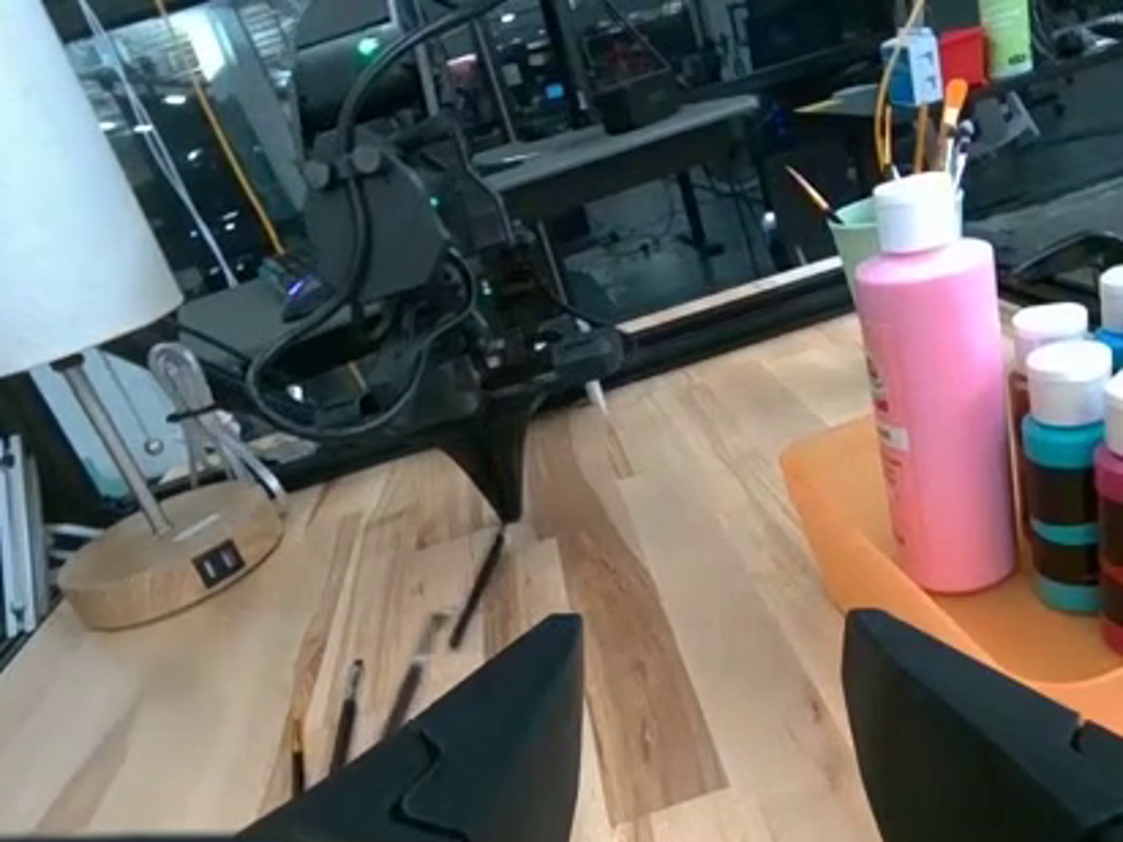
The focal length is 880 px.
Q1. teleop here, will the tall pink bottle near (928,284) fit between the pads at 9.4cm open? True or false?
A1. true

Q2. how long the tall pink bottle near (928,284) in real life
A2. I'd say 16.5cm.

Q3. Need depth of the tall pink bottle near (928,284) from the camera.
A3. That's 30.5cm.

